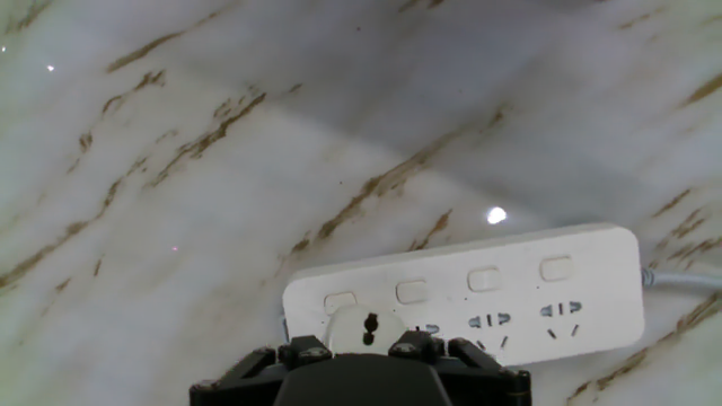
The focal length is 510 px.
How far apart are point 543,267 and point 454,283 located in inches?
2.05

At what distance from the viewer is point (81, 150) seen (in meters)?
0.30

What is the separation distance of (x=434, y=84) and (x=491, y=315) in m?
0.14

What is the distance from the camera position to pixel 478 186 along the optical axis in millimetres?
321

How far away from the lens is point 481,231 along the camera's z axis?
325 mm

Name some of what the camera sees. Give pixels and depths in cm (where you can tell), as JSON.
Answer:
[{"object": "power cord", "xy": [366, 328]}, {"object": "socket", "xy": [530, 296], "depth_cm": 29.7}]

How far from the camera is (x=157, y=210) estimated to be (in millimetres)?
313

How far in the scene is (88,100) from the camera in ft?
0.99

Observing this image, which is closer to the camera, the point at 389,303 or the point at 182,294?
the point at 389,303

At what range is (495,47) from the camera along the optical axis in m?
0.31

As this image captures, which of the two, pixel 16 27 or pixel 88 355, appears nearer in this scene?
pixel 16 27

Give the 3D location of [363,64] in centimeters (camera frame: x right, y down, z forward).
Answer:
(-0.1, -8.8, 30.7)

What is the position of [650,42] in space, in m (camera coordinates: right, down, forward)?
(0.175, -0.103, 0.313)

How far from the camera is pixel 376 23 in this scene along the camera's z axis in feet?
1.00

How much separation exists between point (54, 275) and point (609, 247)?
1.094ft

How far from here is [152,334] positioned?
0.32 meters

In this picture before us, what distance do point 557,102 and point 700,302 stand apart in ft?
0.55
